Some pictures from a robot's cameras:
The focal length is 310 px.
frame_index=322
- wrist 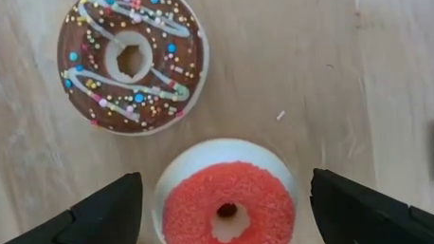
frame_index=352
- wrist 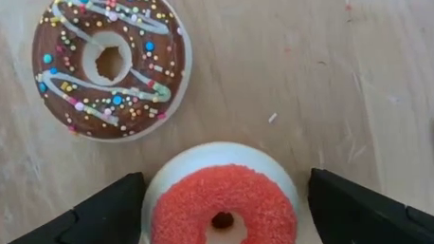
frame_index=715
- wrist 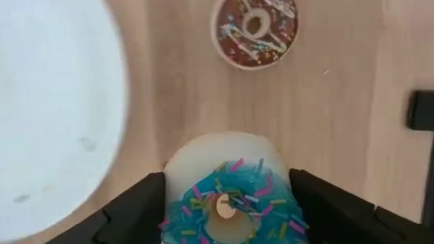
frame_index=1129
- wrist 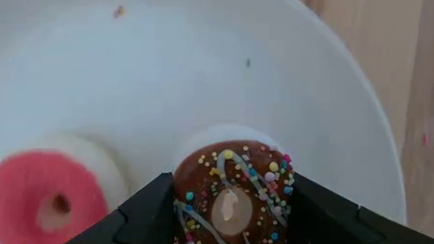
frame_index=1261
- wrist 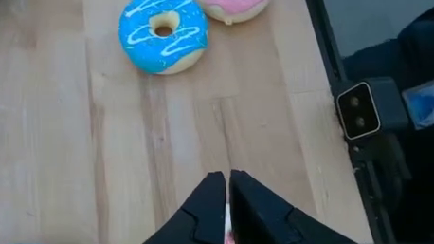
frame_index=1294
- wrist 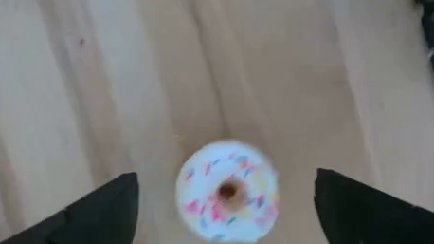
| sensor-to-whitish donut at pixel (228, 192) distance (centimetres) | 15.0 |
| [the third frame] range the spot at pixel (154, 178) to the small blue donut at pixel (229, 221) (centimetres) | 2.7 |
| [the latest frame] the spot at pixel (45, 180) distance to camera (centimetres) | 14.8 |
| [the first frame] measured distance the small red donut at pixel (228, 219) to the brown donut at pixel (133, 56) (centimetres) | 6.2 |
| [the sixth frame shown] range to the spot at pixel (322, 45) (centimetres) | 16.2 |
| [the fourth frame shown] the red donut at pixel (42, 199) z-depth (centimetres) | 10.1 |
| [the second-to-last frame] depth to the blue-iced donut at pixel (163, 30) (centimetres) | 29.3 |
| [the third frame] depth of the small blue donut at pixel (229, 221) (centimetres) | 9.6 |
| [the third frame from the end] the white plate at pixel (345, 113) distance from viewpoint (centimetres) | 11.5 |
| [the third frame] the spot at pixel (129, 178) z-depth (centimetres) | 20.0 |
